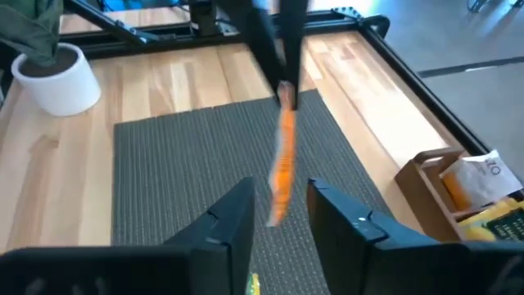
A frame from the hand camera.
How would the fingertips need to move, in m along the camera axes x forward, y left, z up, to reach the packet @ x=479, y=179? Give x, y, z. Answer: [0.225, -0.265, -0.023]
